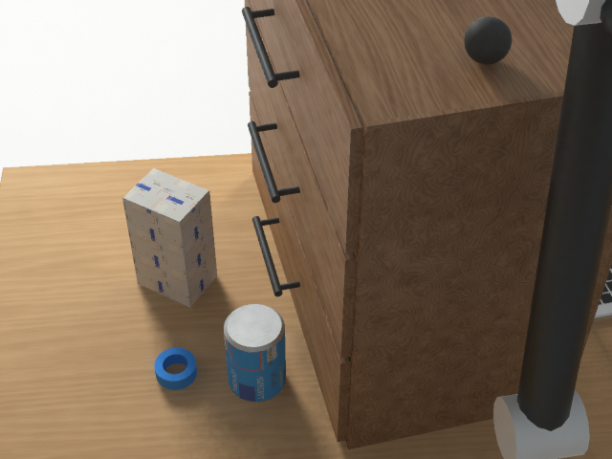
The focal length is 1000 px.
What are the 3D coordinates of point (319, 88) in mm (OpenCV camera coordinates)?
(13, -135, 958)

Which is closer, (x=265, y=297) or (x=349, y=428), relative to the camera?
(x=349, y=428)

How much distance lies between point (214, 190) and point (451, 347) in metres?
0.551

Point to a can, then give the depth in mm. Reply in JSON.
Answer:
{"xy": [255, 352], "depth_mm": 1182}

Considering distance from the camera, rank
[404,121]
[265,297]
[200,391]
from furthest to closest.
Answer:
[265,297] → [200,391] → [404,121]

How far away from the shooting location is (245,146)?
278.0cm

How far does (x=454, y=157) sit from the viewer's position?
904mm

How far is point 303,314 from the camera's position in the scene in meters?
1.295

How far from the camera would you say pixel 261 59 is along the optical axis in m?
1.059

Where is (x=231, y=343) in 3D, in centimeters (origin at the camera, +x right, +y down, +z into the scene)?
(-8.8, 13.6, 118.9)

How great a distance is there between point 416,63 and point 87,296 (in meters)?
0.661

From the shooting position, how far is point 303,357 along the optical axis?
130.8cm

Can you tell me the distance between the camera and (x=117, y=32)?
3.168 m

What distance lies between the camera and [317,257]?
1123 millimetres

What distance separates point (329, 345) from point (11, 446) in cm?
41.0

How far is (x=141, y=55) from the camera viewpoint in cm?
308.1

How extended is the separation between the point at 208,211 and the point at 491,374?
1.373 ft

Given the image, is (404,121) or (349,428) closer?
(404,121)
